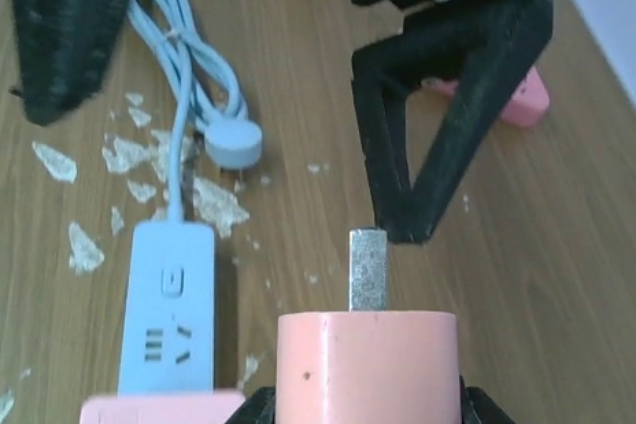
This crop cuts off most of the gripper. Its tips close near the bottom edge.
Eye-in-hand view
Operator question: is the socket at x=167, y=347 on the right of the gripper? no
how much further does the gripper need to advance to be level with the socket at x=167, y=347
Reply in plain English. 14.4cm.
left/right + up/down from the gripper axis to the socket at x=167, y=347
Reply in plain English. Move the gripper 10.0cm to the left and 9.8cm down.
